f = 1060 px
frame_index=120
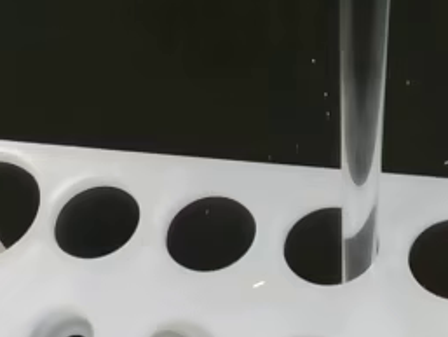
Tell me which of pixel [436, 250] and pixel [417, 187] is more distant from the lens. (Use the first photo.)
Pixel [436, 250]
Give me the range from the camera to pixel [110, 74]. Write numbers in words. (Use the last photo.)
Forty centimetres
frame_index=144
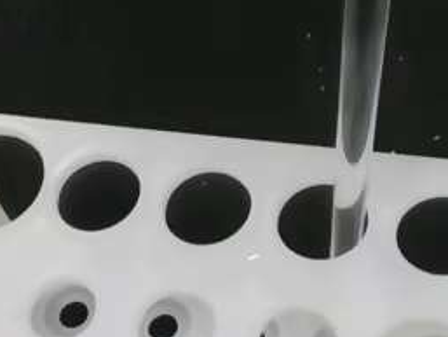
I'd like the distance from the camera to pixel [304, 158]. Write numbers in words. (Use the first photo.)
Thirty-seven centimetres
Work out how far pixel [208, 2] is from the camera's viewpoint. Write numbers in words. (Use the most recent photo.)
Forty-one centimetres
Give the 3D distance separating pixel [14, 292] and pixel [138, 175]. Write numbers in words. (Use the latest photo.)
Four centimetres
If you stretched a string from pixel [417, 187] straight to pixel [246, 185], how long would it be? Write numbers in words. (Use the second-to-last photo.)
Four centimetres
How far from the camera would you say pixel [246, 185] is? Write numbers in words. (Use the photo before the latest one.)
Twenty-six centimetres
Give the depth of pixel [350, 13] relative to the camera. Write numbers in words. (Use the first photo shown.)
Forty centimetres
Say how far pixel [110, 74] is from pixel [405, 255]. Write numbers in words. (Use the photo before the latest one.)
Nineteen centimetres
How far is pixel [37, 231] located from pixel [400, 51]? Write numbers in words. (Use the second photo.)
Eighteen centimetres
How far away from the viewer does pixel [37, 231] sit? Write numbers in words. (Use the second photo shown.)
Twenty-seven centimetres
